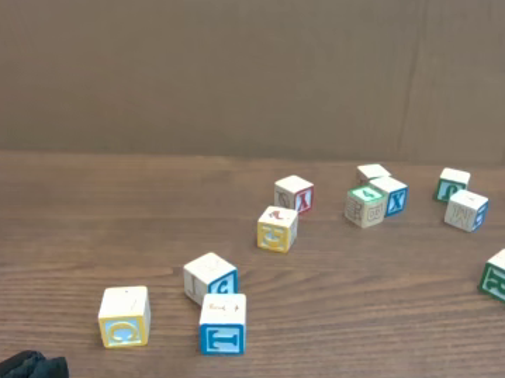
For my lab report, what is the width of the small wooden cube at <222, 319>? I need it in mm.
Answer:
30 millimetres
